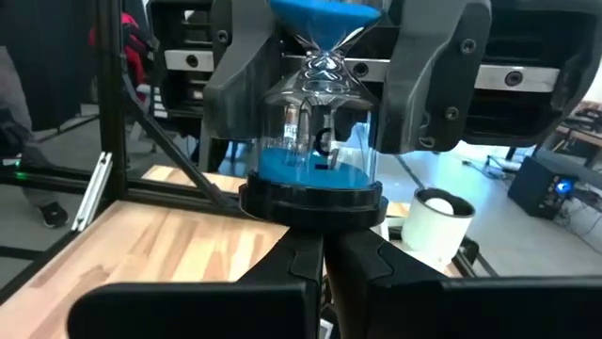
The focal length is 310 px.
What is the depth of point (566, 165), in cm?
288.3
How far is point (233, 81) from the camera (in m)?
0.090
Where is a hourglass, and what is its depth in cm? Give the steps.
Pixel: (312, 174)
Edge pixels: (259, 111), (375, 113)
Size in the image = √((375 − 259)² + (113 − 111)²) = 116 px
Physical size ≈ 3.5 cm
Depth = focal length × physical size / size in the image = 310 × 3.5 / 116 = 9.4 cm
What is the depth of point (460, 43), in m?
0.111
